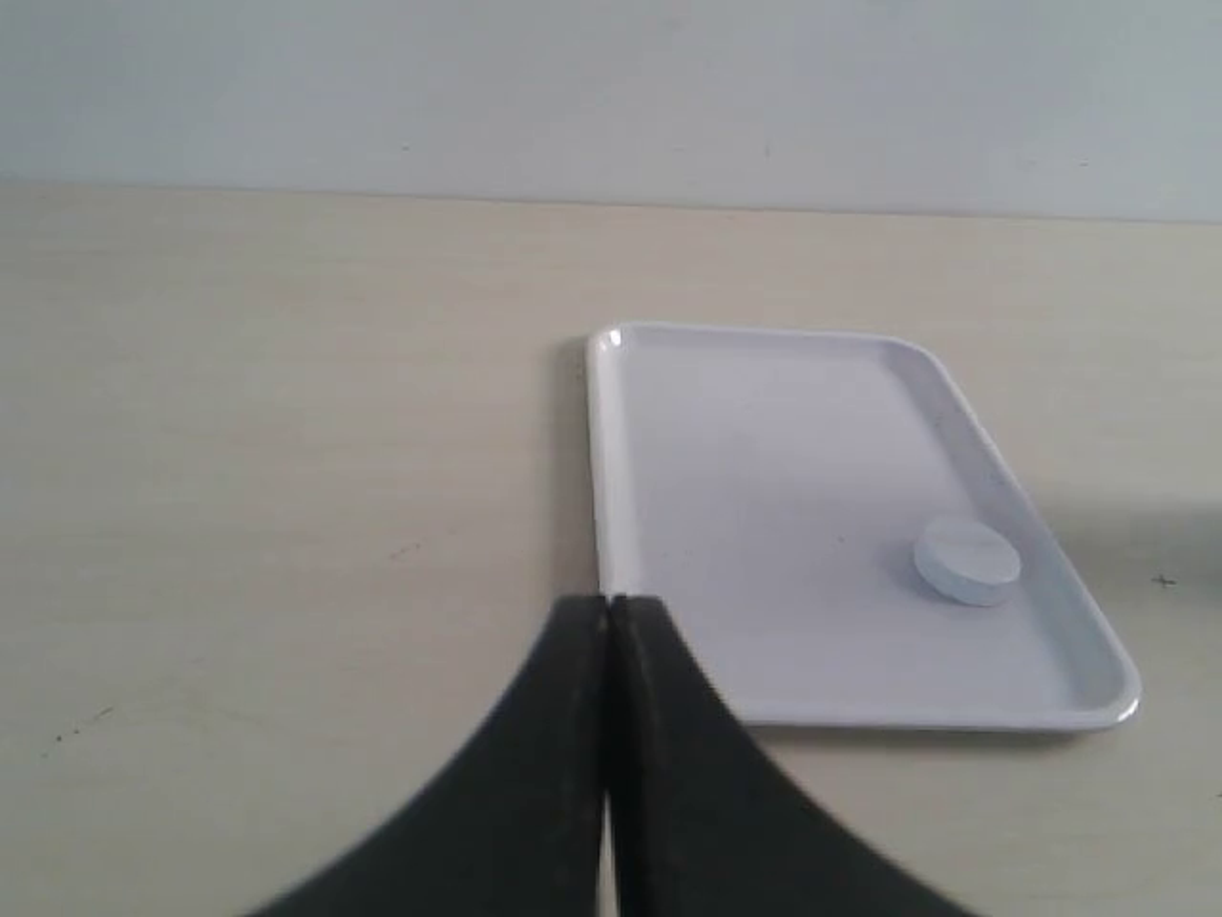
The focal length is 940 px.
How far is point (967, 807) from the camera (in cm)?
29.4
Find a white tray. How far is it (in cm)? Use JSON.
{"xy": [774, 467], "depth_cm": 42.6}
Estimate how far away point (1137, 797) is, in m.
0.304
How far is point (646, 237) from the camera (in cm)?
62.2
